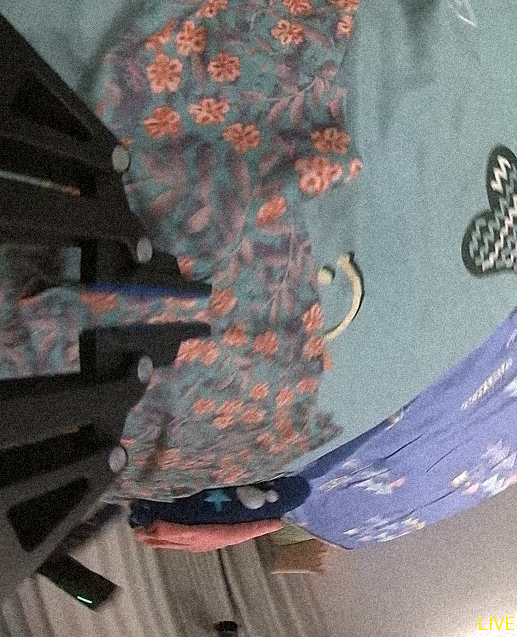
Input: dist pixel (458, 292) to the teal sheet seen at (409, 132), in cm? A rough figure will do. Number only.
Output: 18
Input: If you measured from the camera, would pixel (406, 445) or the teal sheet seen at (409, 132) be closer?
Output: teal sheet seen at (409, 132)
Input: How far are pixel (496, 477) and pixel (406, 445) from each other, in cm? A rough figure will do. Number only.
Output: 50
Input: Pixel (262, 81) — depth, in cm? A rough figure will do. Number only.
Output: 11
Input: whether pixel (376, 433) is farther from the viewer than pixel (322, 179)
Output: Yes.
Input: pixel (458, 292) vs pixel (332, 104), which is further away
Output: pixel (458, 292)
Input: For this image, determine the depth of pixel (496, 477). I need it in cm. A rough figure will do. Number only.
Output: 66
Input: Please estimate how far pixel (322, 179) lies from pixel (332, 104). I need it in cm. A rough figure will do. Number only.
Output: 6
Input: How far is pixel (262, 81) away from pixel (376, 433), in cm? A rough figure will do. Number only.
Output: 66
